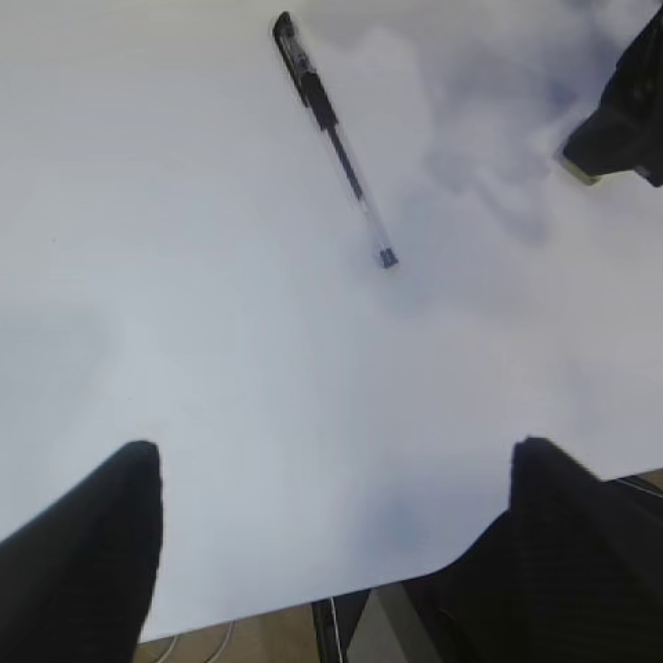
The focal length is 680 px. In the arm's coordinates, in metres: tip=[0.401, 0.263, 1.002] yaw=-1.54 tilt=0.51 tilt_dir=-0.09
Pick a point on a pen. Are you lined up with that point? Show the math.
Pen: at (299, 62)
Where the gripper would land: (299, 431)
Offset right in the picture ~ -0.004 m
Offset up in the picture ~ 0.197 m
Picture right, in the arm's axes = (cos(yaw), sin(yaw)) = (cos(-1.54), sin(-1.54)) = (0.031, -1.000)
Picture up, in the arm's axes = (-sin(yaw), cos(yaw)) = (1.000, 0.031)
Move = offset right * picture right + offset up * picture up = -0.004 * (0.031, -1.000) + 0.197 * (1.000, 0.031) = (0.197, 0.010) m
Target = tip + move = (0.401, 0.263) + (0.197, 0.010) = (0.598, 0.273) m
Length of the move = sqrt(0.197**2 + 0.010**2) = 0.197 m
Lined up (within 0.02 m)? 0.197 >= 0.02, so no
